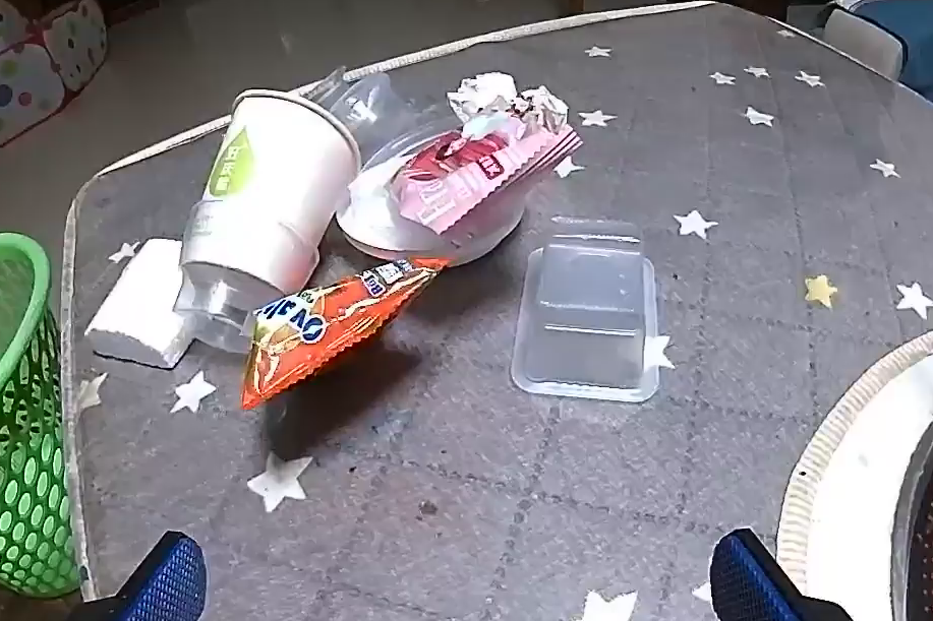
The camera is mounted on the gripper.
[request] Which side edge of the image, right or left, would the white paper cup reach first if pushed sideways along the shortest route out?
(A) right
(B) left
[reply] (B) left
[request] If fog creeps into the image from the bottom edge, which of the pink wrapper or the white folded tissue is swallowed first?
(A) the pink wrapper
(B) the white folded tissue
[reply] (B) the white folded tissue
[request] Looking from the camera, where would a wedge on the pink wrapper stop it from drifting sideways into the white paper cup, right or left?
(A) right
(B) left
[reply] (B) left
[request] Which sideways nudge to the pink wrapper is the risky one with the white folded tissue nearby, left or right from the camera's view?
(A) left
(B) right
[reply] (A) left
